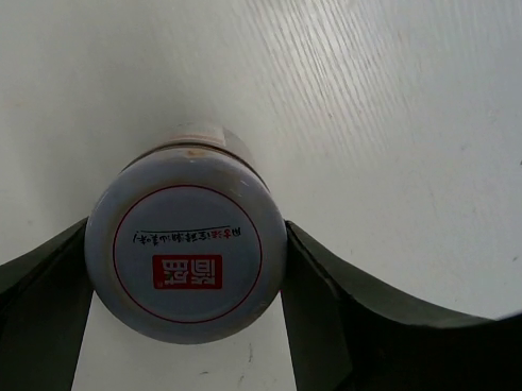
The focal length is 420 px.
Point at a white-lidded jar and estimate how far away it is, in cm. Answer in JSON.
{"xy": [186, 234], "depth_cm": 11.8}
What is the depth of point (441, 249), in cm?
26.3
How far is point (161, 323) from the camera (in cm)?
12.6
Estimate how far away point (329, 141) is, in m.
0.251
